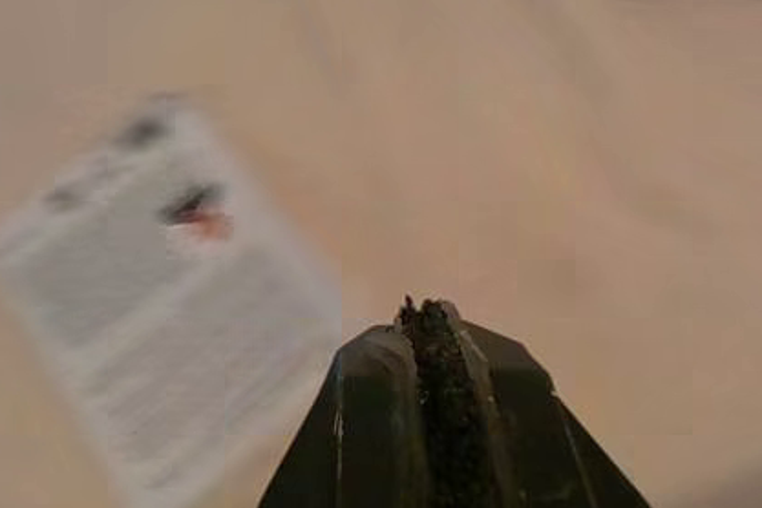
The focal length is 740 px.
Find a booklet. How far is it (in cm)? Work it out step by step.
Position in the image: (159, 298)
Edge pixels: (64, 390), (281, 214)
Span in the image = √((281 - 64)² + (390 - 214)²) = 279 px
Physical span ≈ 12.2 cm
Distance from the camera = focal length · physical span / span in the image = 740 · 12.2 / 279 = 32.4 cm
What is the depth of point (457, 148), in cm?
35.1
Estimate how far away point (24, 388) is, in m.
0.323
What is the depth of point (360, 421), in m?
0.074
